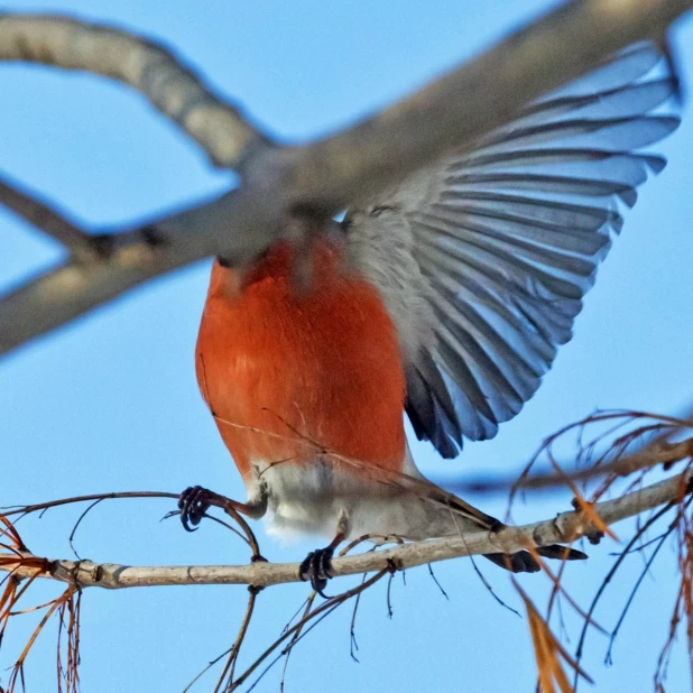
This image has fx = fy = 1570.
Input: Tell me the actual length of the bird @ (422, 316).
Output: 145 mm
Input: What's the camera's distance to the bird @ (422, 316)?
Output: 365 mm
